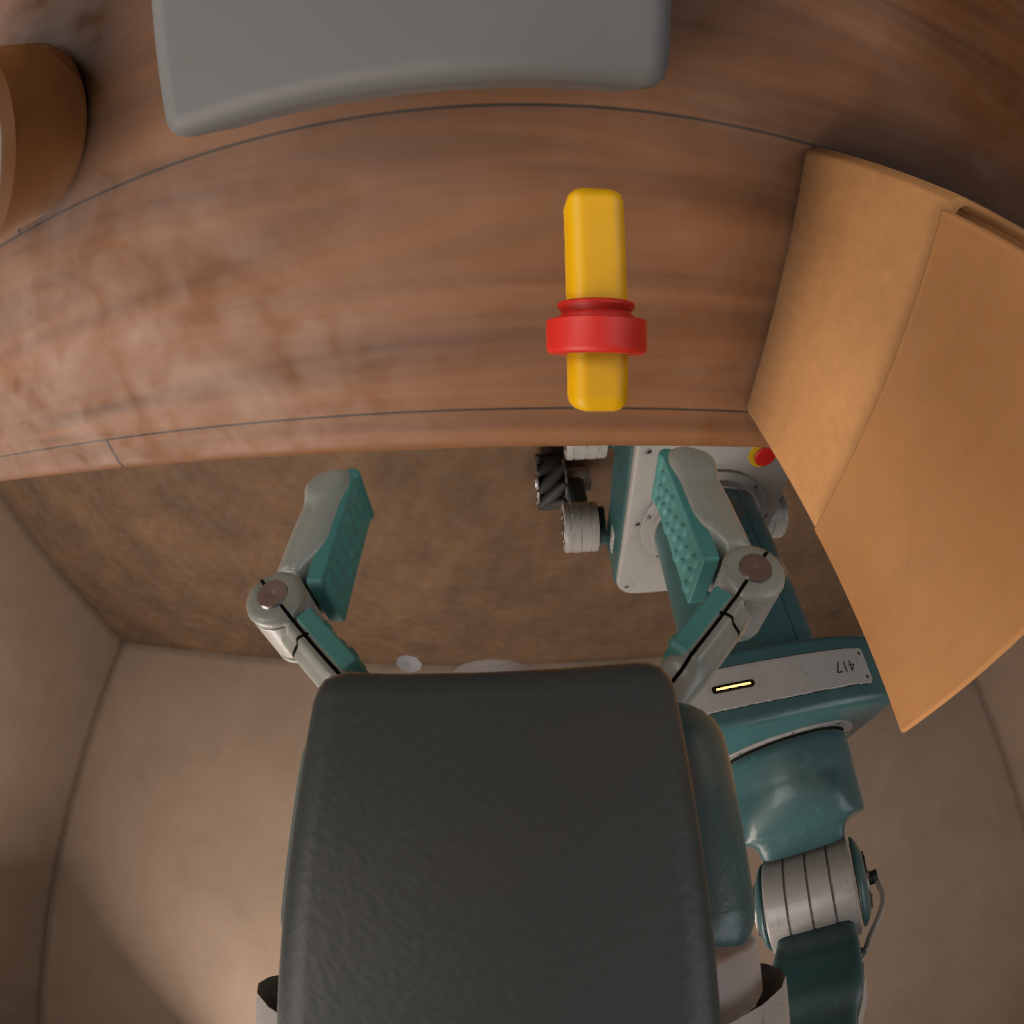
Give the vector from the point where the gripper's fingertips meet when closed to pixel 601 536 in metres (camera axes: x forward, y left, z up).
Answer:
(0.738, -0.155, -0.050)

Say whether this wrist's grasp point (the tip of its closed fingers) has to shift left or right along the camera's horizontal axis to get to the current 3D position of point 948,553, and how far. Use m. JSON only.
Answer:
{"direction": "right", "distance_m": 0.120}

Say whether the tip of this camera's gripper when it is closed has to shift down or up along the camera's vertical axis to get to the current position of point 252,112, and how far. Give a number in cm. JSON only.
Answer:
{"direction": "up", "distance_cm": 9.9}

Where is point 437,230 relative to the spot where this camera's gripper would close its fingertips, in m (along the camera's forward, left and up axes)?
(0.058, 0.029, 0.104)

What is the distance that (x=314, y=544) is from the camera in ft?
0.32

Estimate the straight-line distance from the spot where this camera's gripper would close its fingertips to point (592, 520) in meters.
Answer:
0.74

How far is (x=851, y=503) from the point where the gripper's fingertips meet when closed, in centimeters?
12.2

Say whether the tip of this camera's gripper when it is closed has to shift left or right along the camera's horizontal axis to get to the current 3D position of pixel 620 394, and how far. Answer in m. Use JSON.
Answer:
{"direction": "right", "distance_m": 0.028}

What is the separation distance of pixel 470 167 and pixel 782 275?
14.1 centimetres

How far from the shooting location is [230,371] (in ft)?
0.71

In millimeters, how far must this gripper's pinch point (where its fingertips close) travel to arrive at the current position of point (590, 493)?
1226

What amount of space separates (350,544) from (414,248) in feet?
0.45

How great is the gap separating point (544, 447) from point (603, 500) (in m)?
0.25

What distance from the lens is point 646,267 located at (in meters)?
0.19

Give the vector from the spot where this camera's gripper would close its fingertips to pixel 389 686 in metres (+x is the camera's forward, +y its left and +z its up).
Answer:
(-0.080, 0.010, -0.022)

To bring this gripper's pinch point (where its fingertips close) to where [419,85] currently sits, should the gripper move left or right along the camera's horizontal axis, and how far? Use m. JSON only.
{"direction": "left", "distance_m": 0.023}

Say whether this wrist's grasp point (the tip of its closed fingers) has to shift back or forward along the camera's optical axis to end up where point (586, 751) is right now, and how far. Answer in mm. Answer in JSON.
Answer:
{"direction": "back", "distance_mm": 85}

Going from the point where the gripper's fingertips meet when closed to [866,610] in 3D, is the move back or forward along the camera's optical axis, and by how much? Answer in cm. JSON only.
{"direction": "forward", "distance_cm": 1.8}

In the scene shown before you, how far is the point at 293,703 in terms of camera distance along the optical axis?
1.85 meters

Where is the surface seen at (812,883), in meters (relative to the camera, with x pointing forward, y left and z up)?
(0.315, -0.277, -0.342)
